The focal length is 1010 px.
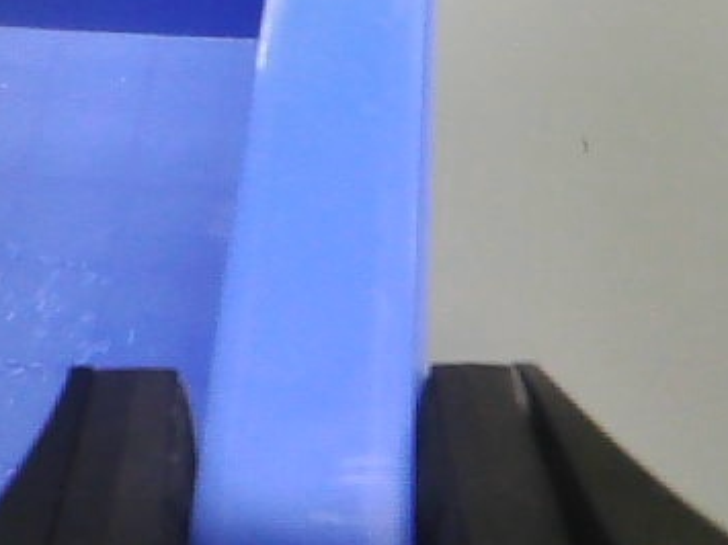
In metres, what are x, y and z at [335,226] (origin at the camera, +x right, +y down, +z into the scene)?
(-0.003, -0.005, 0.109)

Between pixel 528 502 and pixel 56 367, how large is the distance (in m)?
0.213

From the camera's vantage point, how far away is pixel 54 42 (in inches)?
12.76

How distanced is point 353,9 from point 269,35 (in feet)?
0.033

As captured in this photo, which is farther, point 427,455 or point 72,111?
point 72,111

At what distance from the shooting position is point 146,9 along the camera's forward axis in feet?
1.030

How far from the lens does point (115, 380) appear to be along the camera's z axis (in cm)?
10.6

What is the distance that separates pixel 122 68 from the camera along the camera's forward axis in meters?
0.328

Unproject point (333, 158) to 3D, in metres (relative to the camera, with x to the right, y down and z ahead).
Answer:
(-0.003, -0.013, 0.111)

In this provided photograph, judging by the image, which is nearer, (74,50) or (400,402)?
(400,402)

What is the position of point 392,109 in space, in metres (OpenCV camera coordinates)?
(0.003, -0.018, 0.113)

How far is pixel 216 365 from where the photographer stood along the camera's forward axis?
104 millimetres

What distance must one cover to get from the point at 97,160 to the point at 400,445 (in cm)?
23.2

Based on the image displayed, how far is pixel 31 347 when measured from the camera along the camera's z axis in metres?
0.278

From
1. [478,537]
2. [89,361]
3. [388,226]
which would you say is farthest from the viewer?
[89,361]

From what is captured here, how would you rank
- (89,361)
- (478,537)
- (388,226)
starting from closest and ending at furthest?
1. (478,537)
2. (388,226)
3. (89,361)

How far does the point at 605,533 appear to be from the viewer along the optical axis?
83mm

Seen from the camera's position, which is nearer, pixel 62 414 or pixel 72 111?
pixel 62 414

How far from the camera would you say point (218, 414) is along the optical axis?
10.0 cm

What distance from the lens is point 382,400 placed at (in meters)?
0.102

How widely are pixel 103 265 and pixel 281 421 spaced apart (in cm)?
20.6
